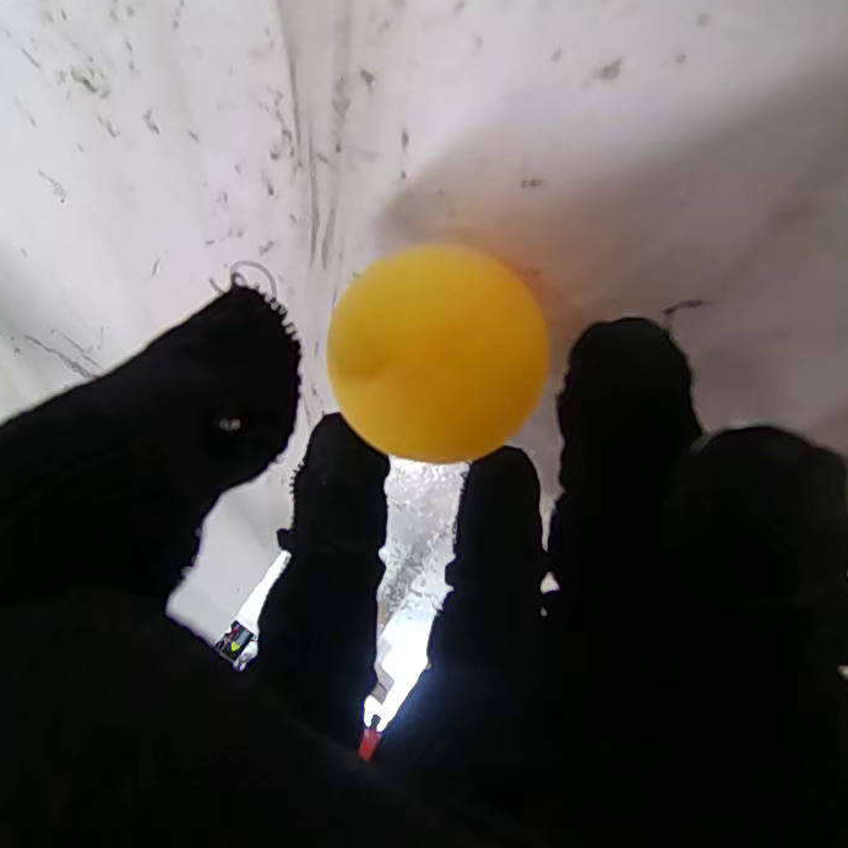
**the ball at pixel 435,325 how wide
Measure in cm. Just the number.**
3.7

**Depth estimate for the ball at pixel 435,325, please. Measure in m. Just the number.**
0.107

